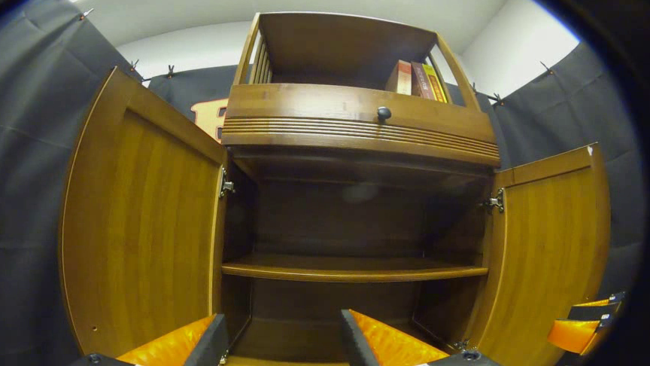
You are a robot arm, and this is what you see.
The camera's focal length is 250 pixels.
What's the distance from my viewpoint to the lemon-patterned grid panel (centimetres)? Not in view.
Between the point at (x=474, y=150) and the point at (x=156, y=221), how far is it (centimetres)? 54
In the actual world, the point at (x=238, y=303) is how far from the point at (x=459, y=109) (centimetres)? 75
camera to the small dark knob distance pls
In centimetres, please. 41
